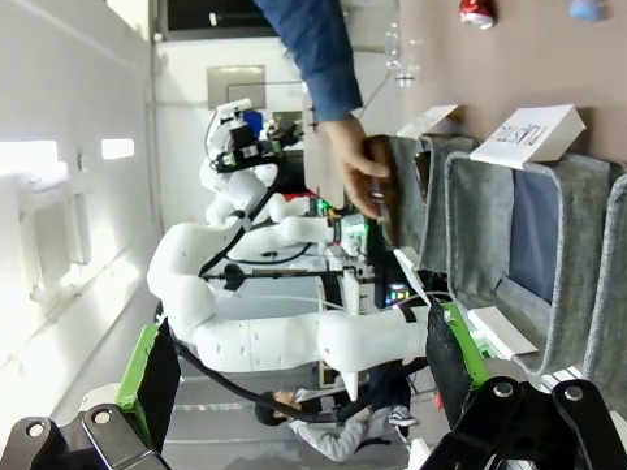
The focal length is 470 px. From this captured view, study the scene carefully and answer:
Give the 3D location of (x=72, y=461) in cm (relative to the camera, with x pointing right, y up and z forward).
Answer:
(-5.2, -5.1, 8.7)

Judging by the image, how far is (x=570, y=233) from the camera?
375mm

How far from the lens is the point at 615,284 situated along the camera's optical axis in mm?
318

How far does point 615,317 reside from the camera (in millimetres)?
325

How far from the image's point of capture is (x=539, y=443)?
3.67 inches

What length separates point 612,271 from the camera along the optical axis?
314mm

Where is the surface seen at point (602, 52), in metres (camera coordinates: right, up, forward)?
(0.303, 0.182, 0.402)

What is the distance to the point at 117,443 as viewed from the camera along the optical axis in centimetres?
8.7

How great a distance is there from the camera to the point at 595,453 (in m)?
0.077

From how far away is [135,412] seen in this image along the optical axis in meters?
0.102

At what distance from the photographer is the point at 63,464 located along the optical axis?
86 mm

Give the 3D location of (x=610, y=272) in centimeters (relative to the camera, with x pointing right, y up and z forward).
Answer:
(22.8, -3.0, 31.4)
